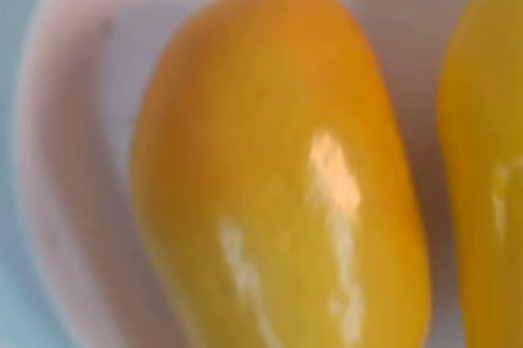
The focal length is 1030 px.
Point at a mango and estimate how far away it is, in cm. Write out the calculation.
Location: (272, 192)
Opposite edges: (144, 242), (408, 172)
Size in pixels = sqrt((408 - 144)^2 + (242 - 172)^2) = 273 px
Real size ≈ 6.0 cm
Depth = focal length * real size / size in pixels = 1030 * 6.0 / 273 = 22.6 cm
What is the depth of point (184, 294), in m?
0.225
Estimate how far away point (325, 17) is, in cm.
22.8
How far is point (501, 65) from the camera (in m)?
0.218
